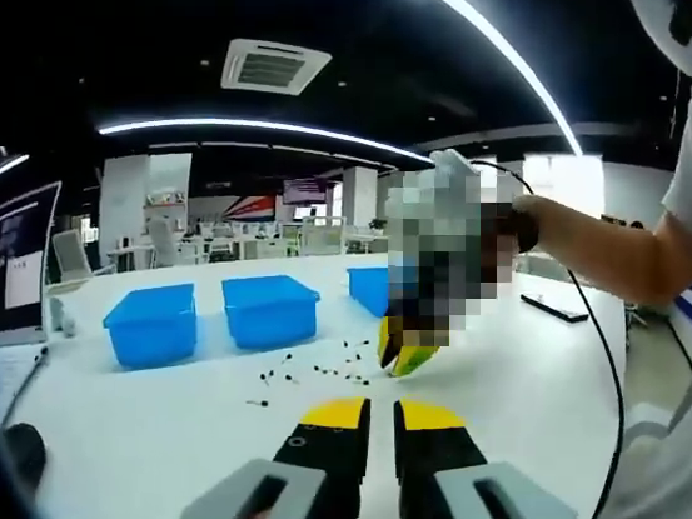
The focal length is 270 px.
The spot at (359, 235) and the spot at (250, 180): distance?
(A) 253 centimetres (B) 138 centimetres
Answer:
A
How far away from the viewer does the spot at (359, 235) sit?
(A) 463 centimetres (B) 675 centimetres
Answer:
A
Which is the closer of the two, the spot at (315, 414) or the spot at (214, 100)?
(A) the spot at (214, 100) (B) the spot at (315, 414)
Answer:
B
